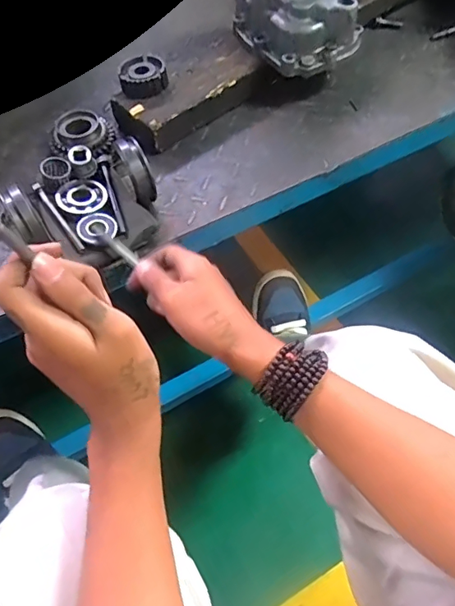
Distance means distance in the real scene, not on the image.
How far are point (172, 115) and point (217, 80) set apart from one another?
0.081 metres

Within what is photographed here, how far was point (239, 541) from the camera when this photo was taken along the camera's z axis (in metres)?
1.061

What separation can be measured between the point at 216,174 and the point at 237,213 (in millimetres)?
57

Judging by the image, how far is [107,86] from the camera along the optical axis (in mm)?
665

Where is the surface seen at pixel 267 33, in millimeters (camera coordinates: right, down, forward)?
(48, -327, 586)

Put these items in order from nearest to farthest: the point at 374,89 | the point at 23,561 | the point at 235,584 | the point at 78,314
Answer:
the point at 78,314 < the point at 23,561 < the point at 374,89 < the point at 235,584

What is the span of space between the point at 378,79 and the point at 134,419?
564 millimetres

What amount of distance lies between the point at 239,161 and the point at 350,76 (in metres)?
0.223

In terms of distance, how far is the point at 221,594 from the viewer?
1.007 metres

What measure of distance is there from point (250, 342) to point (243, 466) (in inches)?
31.97

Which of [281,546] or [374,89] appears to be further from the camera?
[281,546]

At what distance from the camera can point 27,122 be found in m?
0.627

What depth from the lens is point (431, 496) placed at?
0.342 meters

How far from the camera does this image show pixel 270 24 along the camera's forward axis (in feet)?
1.896

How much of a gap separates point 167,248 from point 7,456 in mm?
503

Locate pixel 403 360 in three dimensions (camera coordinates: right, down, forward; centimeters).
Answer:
(16.2, 5.2, 44.4)

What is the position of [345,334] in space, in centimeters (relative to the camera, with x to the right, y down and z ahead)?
(12.0, 3.2, 49.0)

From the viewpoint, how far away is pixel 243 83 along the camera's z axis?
0.612 m

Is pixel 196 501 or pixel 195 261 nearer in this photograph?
pixel 195 261

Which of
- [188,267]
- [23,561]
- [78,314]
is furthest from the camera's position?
[188,267]

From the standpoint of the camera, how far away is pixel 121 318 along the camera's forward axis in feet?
1.061

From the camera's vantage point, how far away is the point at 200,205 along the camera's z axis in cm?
54.1

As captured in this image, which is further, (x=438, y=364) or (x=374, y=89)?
(x=374, y=89)
